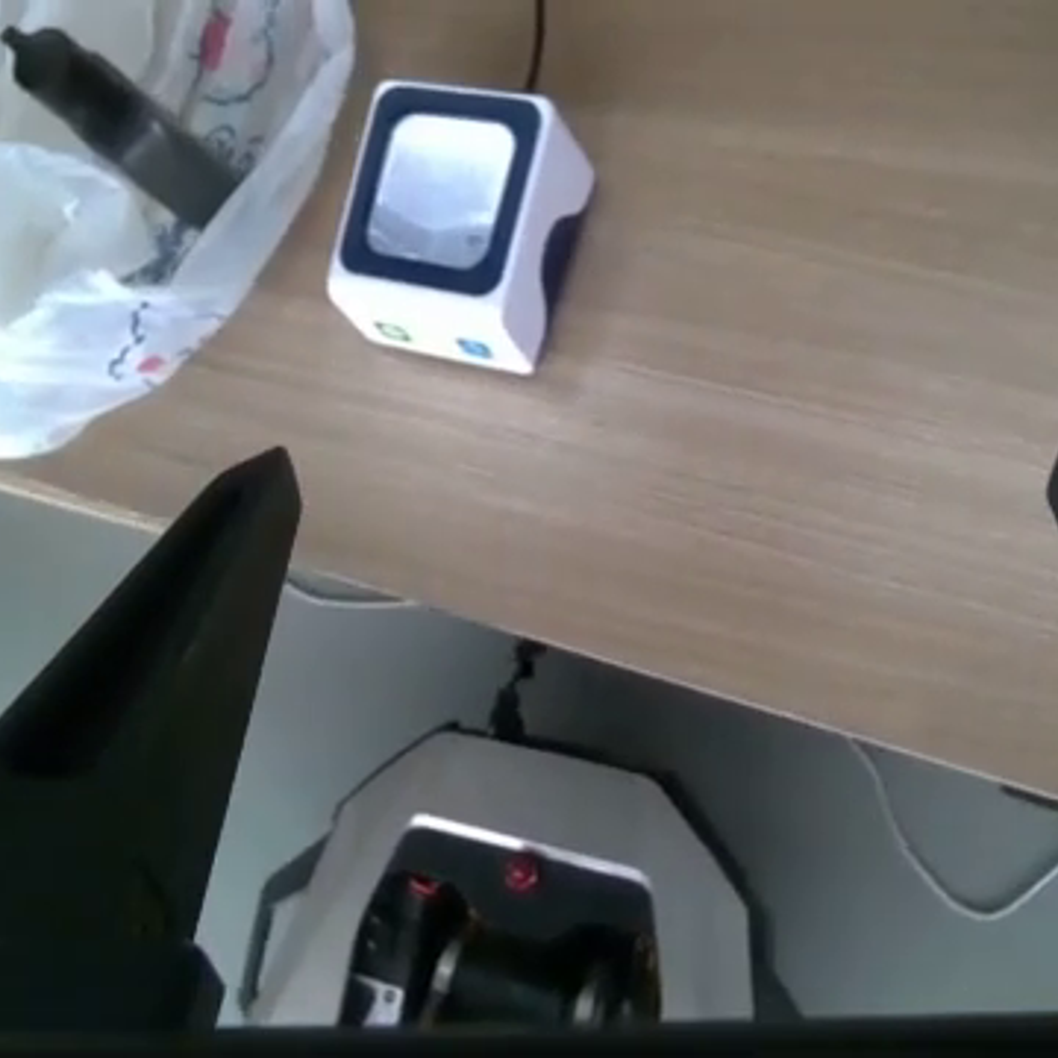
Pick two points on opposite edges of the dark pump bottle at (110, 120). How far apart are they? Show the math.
Real size ~ 3.6 cm
Edge pixels: (89, 146), (138, 88)
Apparent size = sqrt((138 - 89)**2 + (146 - 88)**2) = 76 px
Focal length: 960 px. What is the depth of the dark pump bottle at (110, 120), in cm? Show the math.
Distance = focal length * real size / apparent size = 960 * 3.6 / 76 = 45.5 cm
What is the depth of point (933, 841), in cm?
104.8
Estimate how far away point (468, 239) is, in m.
0.428
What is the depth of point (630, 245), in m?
0.474
